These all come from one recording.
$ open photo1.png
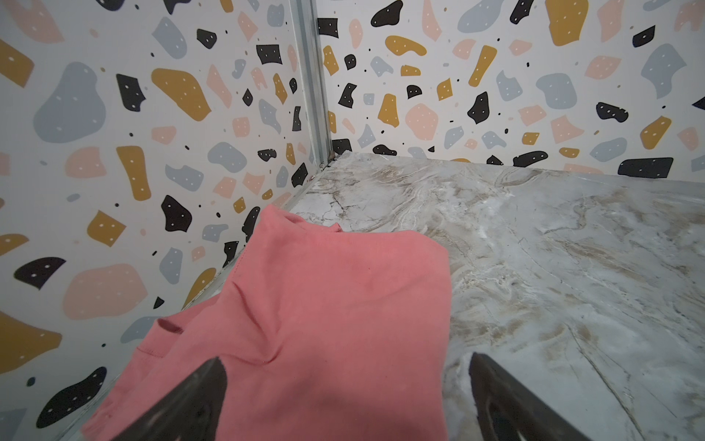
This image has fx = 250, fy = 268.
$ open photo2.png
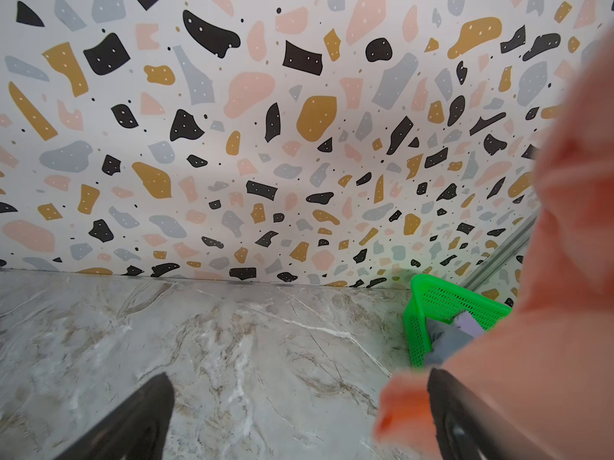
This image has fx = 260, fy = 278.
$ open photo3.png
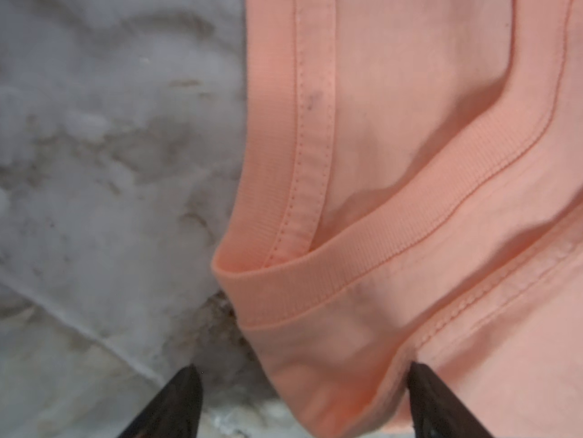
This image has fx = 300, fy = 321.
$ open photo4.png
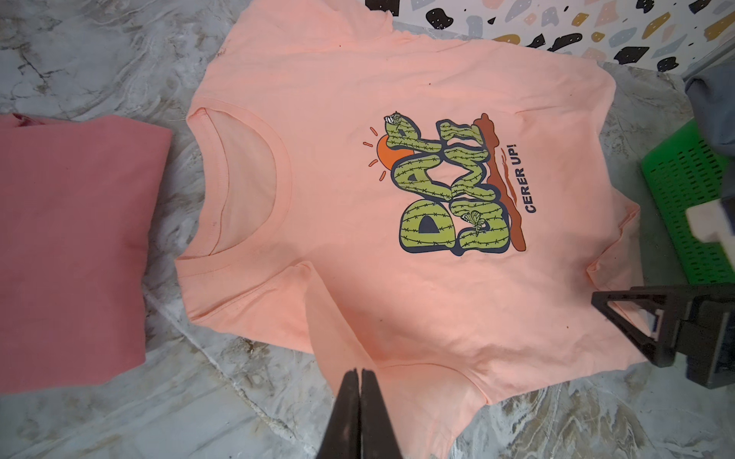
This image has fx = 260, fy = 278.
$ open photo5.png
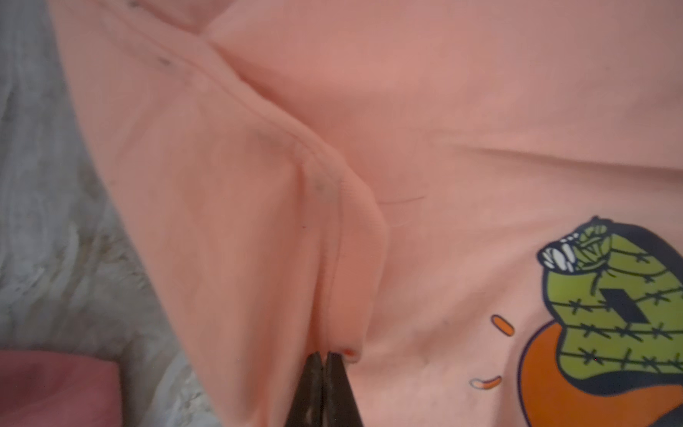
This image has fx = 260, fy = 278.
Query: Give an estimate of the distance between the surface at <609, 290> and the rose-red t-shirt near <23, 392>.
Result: approximately 22.5cm
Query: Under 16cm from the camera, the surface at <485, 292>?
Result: yes
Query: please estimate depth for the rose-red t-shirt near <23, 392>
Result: approximately 8.8cm
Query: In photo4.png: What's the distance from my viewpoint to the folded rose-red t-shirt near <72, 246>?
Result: approximately 21.0cm
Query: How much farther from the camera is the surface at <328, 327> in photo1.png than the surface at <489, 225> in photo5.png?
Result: 7.8cm
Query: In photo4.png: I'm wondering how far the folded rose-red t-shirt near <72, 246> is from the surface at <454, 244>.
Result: approximately 36.8cm
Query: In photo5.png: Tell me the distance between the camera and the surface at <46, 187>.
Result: approximately 10.7cm
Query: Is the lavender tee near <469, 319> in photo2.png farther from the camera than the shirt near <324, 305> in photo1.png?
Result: yes
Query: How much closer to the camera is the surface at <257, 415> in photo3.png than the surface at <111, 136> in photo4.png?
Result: 14.2cm
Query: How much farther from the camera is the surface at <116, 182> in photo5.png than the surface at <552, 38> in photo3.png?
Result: 2.2cm
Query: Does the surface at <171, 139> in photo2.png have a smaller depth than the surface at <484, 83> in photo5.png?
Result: no
